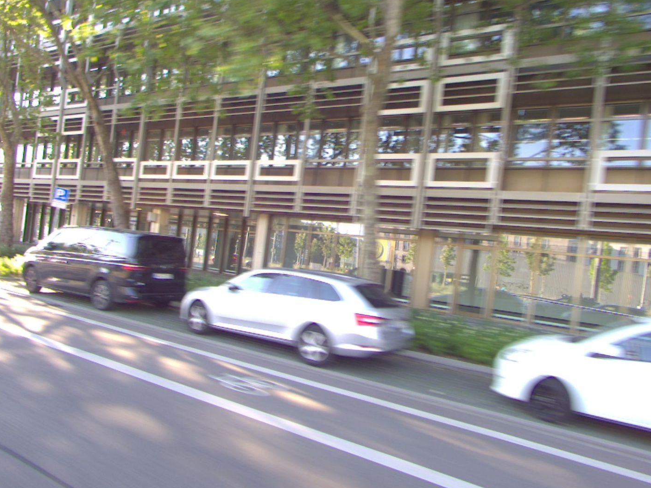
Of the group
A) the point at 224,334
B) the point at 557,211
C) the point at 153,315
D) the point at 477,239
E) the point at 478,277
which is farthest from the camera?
the point at 478,277

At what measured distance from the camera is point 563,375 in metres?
5.70

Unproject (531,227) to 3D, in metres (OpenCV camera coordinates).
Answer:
(6.28, -0.48, 14.08)

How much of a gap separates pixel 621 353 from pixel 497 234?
11.2m

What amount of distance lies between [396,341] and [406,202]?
31.0 feet

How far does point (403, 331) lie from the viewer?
7631 millimetres

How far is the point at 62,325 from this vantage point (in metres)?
8.20

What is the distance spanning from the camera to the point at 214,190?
67.9ft

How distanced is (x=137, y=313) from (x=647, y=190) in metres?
13.8

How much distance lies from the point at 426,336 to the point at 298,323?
327 cm

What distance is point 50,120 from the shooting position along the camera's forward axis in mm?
27858

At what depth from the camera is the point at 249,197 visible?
766 inches

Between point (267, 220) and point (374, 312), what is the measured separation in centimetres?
1383

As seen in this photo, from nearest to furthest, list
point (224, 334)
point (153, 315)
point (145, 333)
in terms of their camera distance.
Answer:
point (145, 333) → point (224, 334) → point (153, 315)

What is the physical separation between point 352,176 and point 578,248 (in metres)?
8.37

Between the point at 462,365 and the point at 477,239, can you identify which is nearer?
the point at 462,365

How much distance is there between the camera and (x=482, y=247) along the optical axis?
15858 mm

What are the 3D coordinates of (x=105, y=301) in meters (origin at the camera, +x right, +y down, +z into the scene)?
(-5.09, 1.27, 10.46)

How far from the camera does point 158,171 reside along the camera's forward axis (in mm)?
24163

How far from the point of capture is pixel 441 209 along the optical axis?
16534 mm

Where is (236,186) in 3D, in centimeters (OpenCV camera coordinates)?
(-389, -240, 2004)

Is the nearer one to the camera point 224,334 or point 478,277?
point 224,334
